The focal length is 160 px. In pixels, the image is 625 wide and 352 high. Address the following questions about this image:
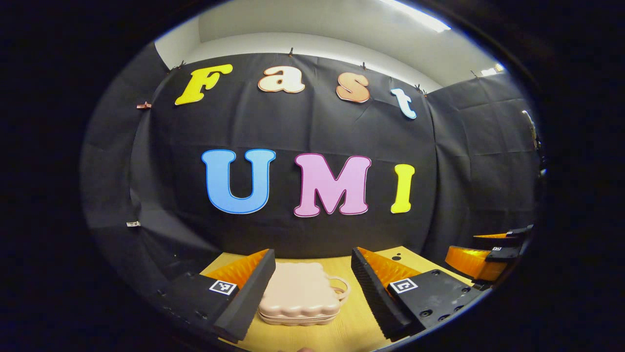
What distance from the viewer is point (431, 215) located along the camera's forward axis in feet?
2.83

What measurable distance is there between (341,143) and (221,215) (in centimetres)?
66.6

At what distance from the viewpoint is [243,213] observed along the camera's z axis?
62.7 cm

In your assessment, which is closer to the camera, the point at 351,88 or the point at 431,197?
the point at 351,88

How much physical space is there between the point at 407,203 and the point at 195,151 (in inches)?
44.99

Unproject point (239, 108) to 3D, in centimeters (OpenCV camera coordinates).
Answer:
(-33.5, -35.7, 57.4)

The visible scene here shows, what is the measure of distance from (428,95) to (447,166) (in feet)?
2.45

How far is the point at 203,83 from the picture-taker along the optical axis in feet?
1.58

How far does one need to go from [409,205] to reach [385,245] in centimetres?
30.6

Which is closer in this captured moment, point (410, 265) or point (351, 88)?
point (410, 265)

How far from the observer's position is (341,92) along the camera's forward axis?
71.2 cm

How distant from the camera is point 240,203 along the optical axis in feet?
2.00

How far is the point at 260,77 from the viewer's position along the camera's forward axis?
1.961 ft

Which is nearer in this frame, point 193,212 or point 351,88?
point 193,212

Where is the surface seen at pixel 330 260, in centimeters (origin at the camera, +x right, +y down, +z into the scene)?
(8.2, 50.3, 75.4)

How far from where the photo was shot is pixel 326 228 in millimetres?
715

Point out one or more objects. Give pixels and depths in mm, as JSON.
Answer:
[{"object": "suitcase", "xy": [299, 293], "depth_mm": 333}]

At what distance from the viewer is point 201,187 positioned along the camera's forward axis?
56.8cm
